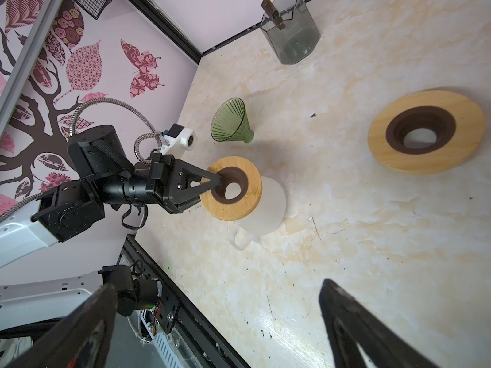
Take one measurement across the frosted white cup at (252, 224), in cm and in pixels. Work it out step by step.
Real size ≈ 14.3 cm
Edges: (236, 249), (280, 185)
Apparent size = √((280 - 236)² + (249 - 185)²) = 78 px
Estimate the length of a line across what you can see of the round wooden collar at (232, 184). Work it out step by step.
Real size ≈ 9.8 cm
Edges: (224, 220), (240, 157)
Apparent size = √((240 - 224)² + (220 - 157)²) = 65 px
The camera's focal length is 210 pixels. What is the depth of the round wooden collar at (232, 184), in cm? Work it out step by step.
Depth = focal length × real size / apparent size = 210 × 9.8 / 65 = 31.7 cm
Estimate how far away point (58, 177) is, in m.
0.639
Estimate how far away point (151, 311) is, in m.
0.523
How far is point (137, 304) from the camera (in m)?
0.472
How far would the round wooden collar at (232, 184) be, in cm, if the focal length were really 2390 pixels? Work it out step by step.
Depth = focal length × real size / apparent size = 2390 × 9.8 / 65 = 360.3 cm
